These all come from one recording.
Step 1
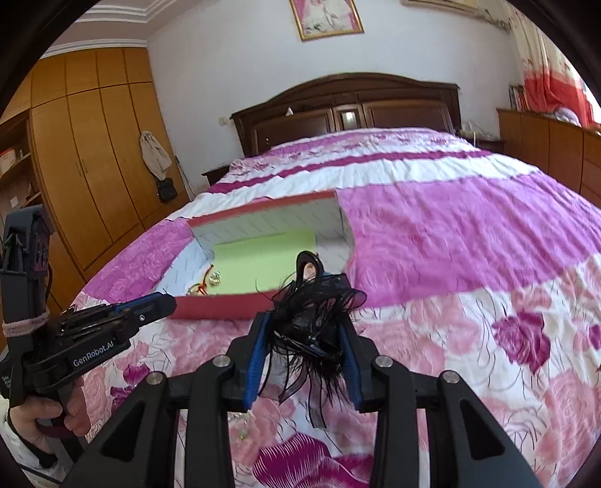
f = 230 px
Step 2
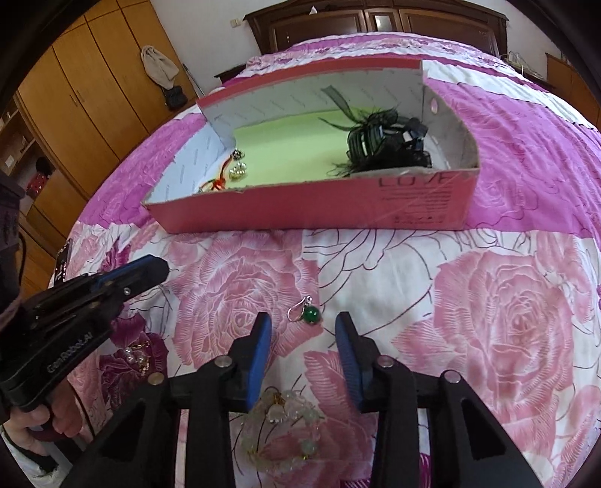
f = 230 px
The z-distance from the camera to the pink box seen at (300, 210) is 14.5 cm.
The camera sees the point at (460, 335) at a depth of 9.4 cm.
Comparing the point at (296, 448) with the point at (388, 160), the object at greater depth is the point at (388, 160).
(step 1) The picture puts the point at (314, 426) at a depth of 14.2 cm.
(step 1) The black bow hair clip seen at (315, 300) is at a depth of 12.1 cm.
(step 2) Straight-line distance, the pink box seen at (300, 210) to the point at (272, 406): 11.7 cm.
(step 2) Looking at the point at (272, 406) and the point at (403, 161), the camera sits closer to the point at (272, 406).
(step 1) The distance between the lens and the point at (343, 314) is 11.2 cm.
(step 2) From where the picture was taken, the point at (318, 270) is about 14.2 cm away.
